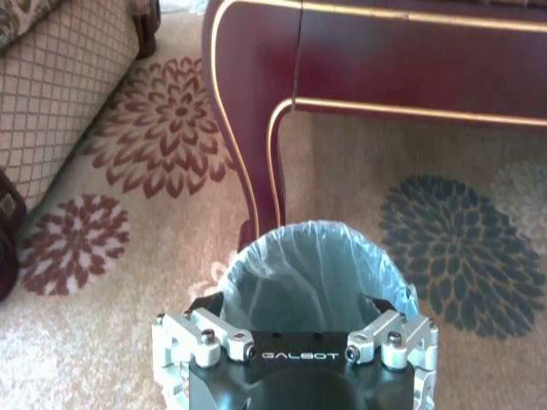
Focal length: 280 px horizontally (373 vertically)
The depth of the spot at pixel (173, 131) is 88 cm.
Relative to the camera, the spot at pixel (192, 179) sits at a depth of 77 cm.
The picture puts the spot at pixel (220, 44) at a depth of 36 cm.
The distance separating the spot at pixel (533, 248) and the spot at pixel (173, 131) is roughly 102 cm.
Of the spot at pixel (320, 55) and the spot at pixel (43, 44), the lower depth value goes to the spot at pixel (320, 55).
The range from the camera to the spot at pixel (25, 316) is 55 cm.
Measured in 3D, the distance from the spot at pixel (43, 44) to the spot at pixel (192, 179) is 39 cm.
